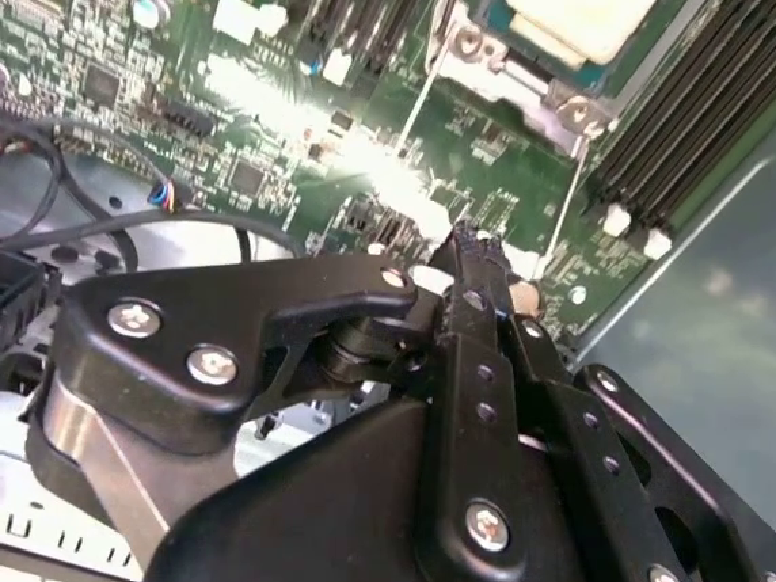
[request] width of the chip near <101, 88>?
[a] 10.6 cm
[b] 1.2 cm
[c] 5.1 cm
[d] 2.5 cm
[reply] b
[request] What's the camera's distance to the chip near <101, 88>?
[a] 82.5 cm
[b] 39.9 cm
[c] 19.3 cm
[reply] c
